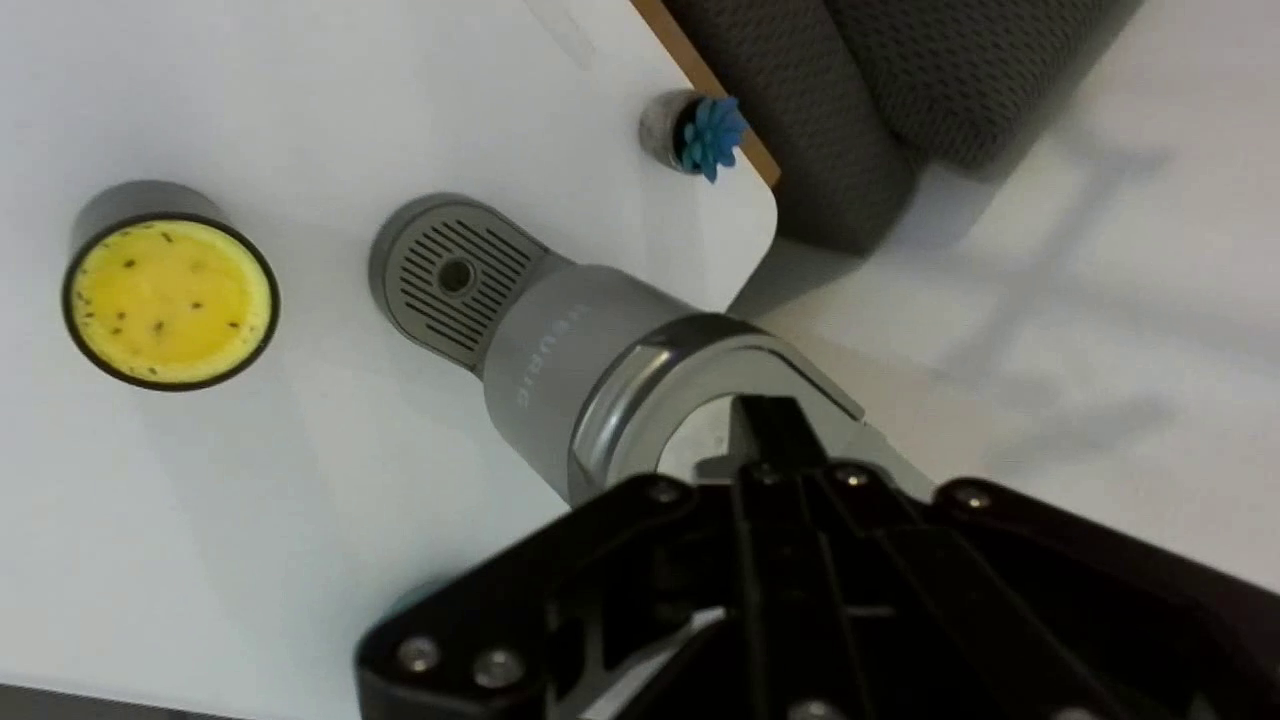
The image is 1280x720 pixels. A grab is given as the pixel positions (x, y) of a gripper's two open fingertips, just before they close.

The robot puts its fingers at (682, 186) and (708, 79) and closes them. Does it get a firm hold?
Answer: Yes

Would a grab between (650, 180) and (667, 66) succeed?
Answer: No

